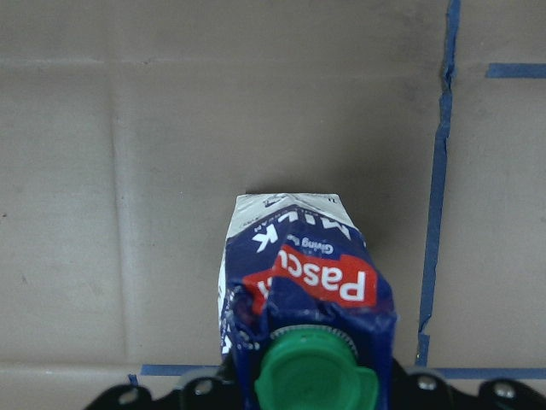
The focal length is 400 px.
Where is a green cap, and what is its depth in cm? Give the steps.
Position in the image: (310, 369)
Edge pixels: (261, 369), (369, 369)
Size in the image = 369 - 261 = 108 px
Real size ≈ 3.1 cm
Depth = focal length × real size / size in the image = 400 × 3.1 / 108 = 11.5 cm
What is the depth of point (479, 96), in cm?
27.9
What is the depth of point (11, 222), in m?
0.30
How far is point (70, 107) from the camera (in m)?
0.28
